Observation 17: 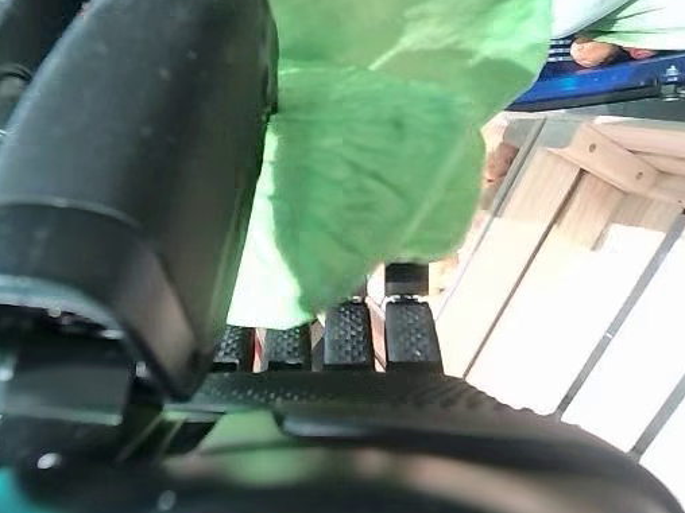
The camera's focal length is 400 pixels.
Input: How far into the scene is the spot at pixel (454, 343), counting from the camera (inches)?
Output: 17.9 inches
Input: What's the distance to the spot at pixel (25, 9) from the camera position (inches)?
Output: 7.5 inches
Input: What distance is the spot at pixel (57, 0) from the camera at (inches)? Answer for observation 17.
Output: 7.9 inches
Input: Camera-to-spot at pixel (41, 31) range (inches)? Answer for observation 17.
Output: 7.7 inches
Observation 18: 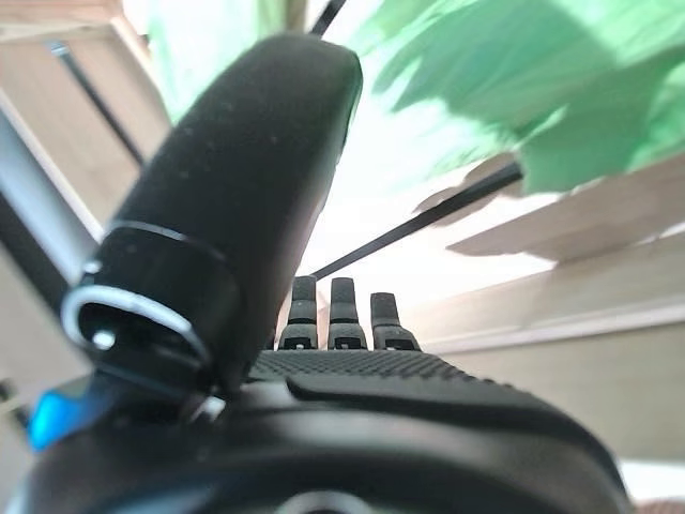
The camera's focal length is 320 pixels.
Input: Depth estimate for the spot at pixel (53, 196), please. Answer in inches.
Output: 10.3 inches
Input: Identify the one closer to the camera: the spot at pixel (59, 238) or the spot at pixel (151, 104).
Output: The spot at pixel (59, 238)
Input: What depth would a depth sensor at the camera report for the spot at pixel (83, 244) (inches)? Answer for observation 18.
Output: 10.4 inches
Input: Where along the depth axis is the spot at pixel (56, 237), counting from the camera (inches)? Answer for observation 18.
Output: 10.3 inches
